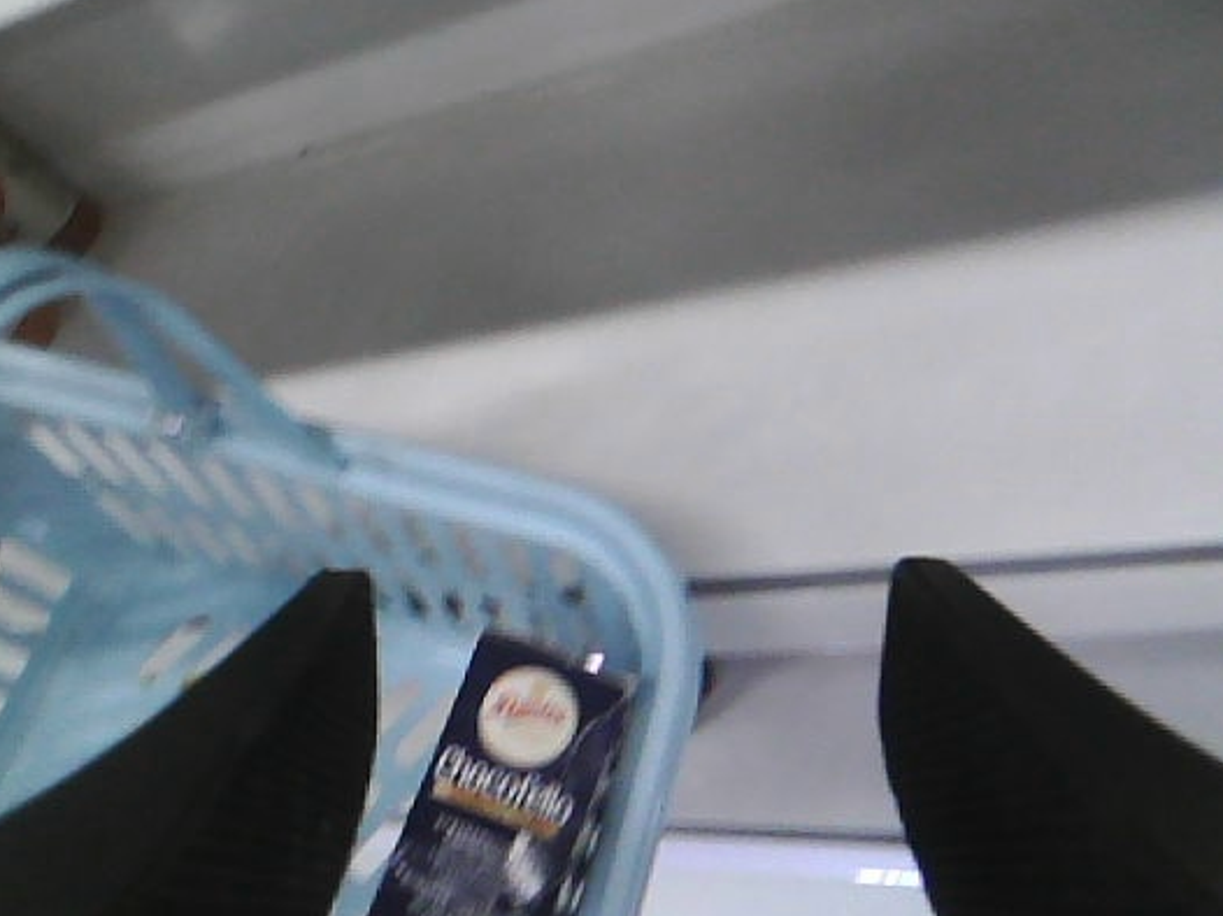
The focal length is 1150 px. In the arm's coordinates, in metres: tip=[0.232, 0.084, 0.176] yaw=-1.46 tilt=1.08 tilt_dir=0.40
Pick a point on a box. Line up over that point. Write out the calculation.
Box: at (512, 761)
Spot straight below the gripper: below the image
Gap right in the image: about -0.094 m
Gap up in the image: about 0.040 m
Image right, in the arm's axes = (cos(yaw), sin(yaw)) = (cos(-1.46), sin(-1.46)) = (0.111, -0.994)
Image up, in the arm's axes = (-sin(yaw), cos(yaw)) = (0.994, 0.111)
Move = gap right * image right + gap up * image up = -0.094 * (0.111, -0.994) + 0.040 * (0.994, 0.111) = (0.029, 0.098) m
New position = tip + move = (0.232, 0.084) + (0.029, 0.098) = (0.261, 0.182) m
Length of the move = sqrt(0.029^2 + 0.098^2) = 0.102 m
Lined up before moving (within 0.02 m)? 0.102 >= 0.02, so no
